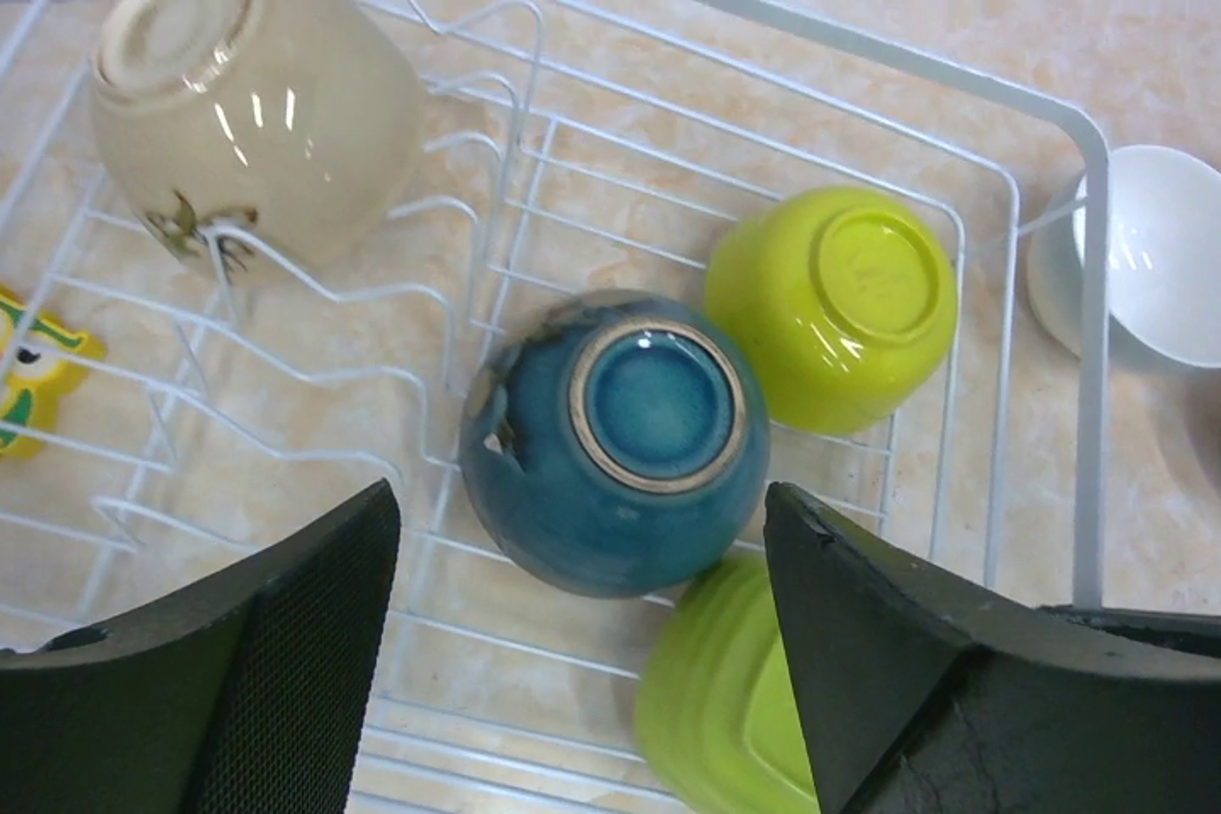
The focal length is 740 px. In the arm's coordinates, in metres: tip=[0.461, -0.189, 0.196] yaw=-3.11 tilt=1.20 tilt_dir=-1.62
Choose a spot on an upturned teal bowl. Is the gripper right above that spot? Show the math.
Upturned teal bowl: pixel (614, 441)
Going straight down, the gripper lands at: (518, 562)
Offset right in the picture ≈ 0.026 m
Offset up in the picture ≈ 0.035 m
Picture right, in the arm's axes = (cos(yaw), sin(yaw)) = (cos(-3.11), sin(-3.11)) = (-1.000, -0.032)
Picture up, in the arm's axes = (-sin(yaw), cos(yaw)) = (0.032, -1.000)
Move = offset right × picture right + offset up × picture up = 0.026 × (-1.000, -0.032) + 0.035 × (0.032, -1.000) = (-0.025, -0.036) m
Target = tip + move = (0.461, -0.189) + (-0.025, -0.036) = (0.436, -0.225) m
Distance to move = √((-0.025)² + (-0.036)²) = 0.044 m
Lined up (within 0.02 m)? 0.044 ≥ 0.02, so no
